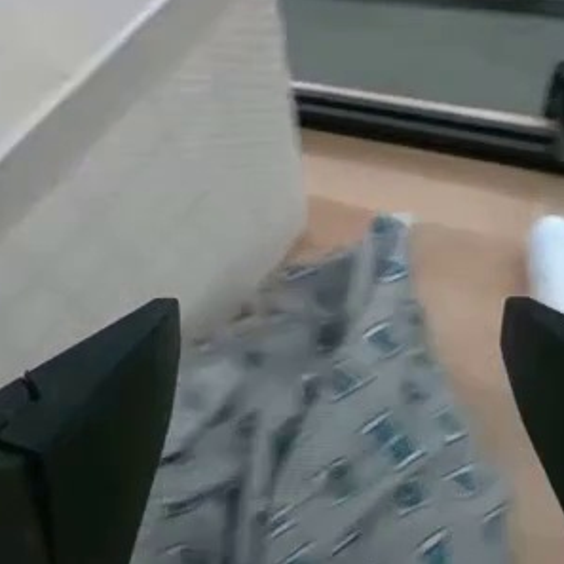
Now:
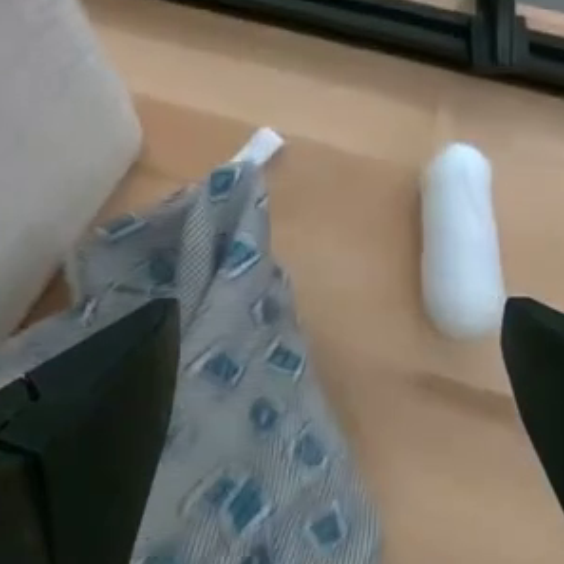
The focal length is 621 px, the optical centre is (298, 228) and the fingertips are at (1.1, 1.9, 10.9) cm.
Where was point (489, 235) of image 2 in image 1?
out of view
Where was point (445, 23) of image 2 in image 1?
[535, 136]
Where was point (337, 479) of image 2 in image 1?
[471, 448]
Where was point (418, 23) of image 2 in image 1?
[515, 137]
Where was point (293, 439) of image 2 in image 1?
[437, 412]
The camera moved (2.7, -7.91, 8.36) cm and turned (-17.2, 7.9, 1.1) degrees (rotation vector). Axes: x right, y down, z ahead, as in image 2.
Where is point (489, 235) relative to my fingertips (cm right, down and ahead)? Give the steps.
Match in image 1: out of view, so can't triangulate
Depth by eye ≈ 25.3 cm
Right of the camera = (x − centre x) × depth ÷ focal length = (489 − 298) × 25.3 ÷ 621 = 7.8 cm
Down from the camera = (y − centre y) × depth ÷ focal length = (235 − 228) × 25.3 ÷ 621 = 0.3 cm
From the fingertips = (right, down, depth) − fingertips = (7.8, 0.3, 25.3) − (1.1, 1.9, 10.9) = (6.7, -1.6, 14.4) cm
Between the fingers? no
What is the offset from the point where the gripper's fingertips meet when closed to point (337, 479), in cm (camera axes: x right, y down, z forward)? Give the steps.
Match in image 1: (471, 448)
Lens distortion: small
Corrected for the turn = (471, 448) rotated by (17.2, -7.9, -1.1) degrees = (376, 247)
Shift in y = 247 − 479 = -232 px
Pixels from centre = 247 − 228 = 19 px
Depth = (focal length × move down − pixels from centre × move ahead) ÷ shift = (621 × (-7.91) − 19 × 8.36) ÷ (-232) = (-4912.11 − 158.84) ÷ (-232) = -5070.95 ÷ (-232) = 21.9 cm
Right of the camera = (x − centre x) × depth ÷ focal length = (337 − 298) × 21.9 ÷ 621 = 1.4 cm
Down from the camera = (y − centre y) × depth ÷ focal length = (479 − 228) × 21.9 ÷ 621 = 8.9 cm
From the fingertips = (right, down, depth) − fingertips = (1.4, 8.9, 21.9) − (1.1, 1.9, 10.9) = (0.3, 7.0, 11.0) cm
Between the fingers? no
